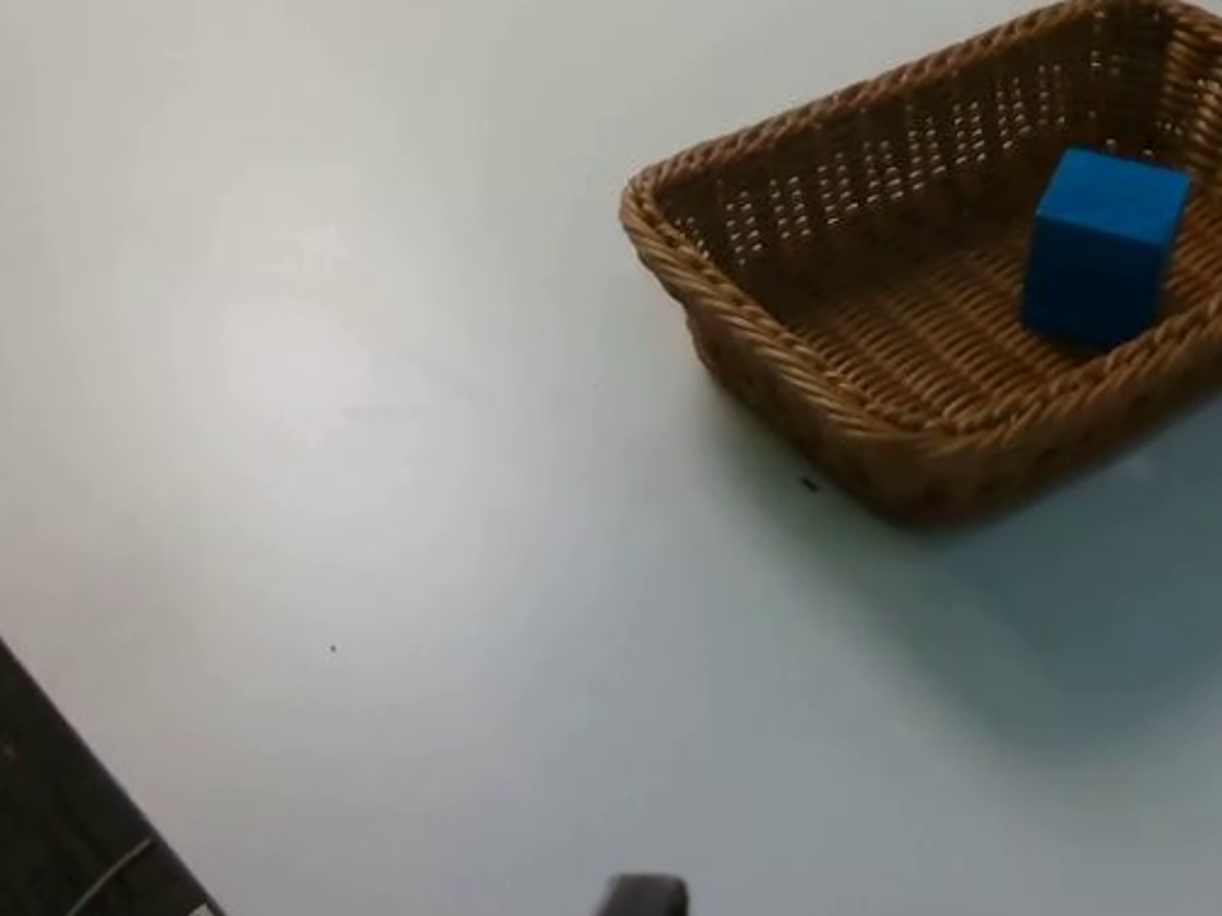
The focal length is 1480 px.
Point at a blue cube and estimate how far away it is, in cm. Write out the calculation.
Pixel: (1109, 215)
Opposite edges: (1079, 341), (1122, 161)
Span in pixels = sqrt((1122 - 1079)^2 + (341 - 161)^2) = 185 px
True span ≈ 6.6 cm
Distance = focal length * true span / span in pixels = 1480 * 6.6 / 185 = 52.8 cm
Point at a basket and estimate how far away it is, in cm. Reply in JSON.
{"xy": [839, 241], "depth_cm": 59.5}
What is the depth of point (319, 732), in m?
0.45
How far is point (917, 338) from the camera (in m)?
0.56
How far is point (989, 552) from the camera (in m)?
0.51
